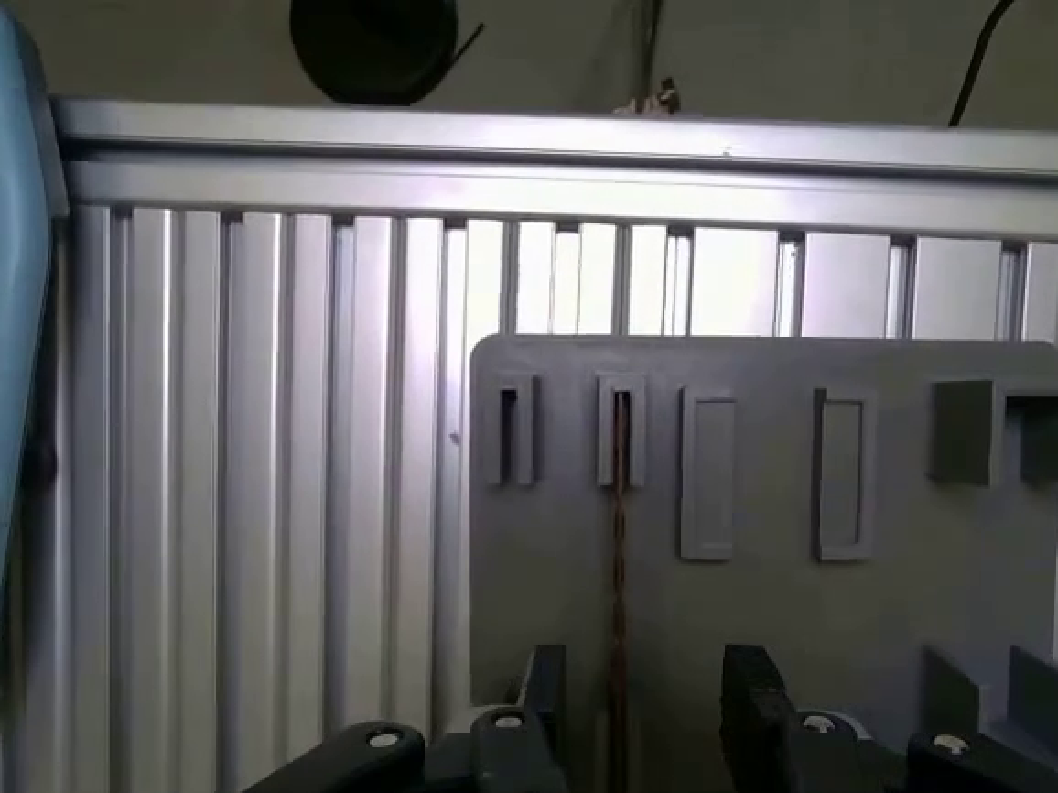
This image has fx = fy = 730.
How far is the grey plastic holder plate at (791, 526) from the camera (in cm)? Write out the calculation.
Physical size ≈ 20.6 cm
Opposite edges: (470, 596), (1052, 601)
Apparent size = √((1052 − 470)² + (601 − 596)²) = 582 px
Depth = focal length × physical size ÷ apparent size = 730 × 20.6 ÷ 582 = 25.8 cm
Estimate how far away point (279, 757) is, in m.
0.27
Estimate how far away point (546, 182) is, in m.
0.25
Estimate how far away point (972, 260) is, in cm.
25.3
